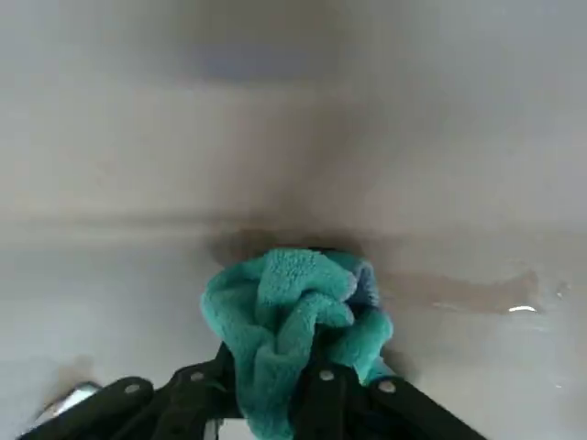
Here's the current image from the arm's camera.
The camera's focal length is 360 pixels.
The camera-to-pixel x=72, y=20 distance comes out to 0.120 metres.
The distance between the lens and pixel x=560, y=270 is 0.180 metres.
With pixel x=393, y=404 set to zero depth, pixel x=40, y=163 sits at 0.060 metres.
